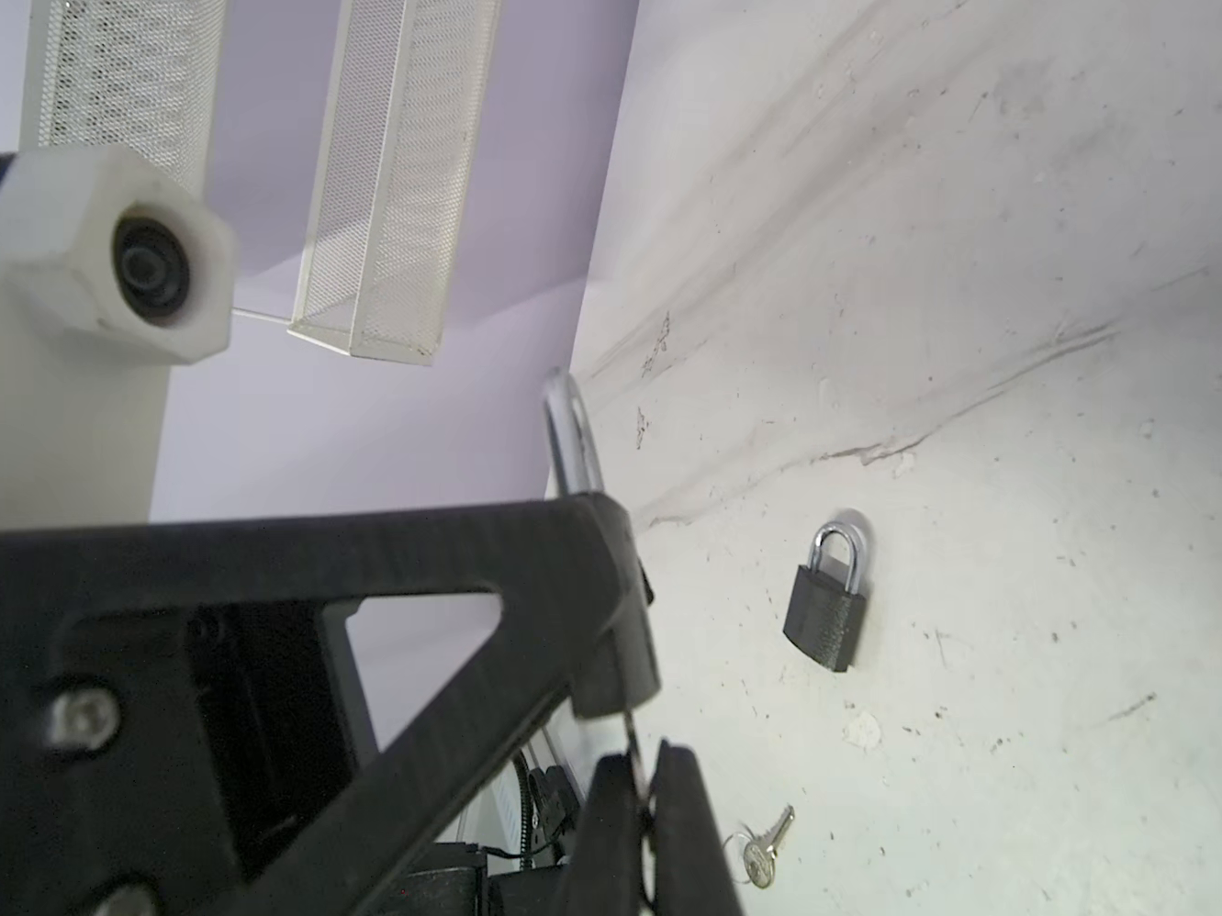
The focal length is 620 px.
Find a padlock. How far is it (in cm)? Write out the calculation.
Pixel: (825, 616)
Endpoints: (793, 586), (865, 603)
Size in pixels = √((865 - 793)² + (603 - 586)²) = 74 px
Actual size ≈ 2.9 cm
Depth = focal length · actual size / size in pixels = 620 · 2.9 / 74 = 24.3 cm
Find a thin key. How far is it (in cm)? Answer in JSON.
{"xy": [764, 845], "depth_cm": 26.4}
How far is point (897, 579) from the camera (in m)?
0.226
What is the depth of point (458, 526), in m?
0.081
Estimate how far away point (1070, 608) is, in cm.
17.3
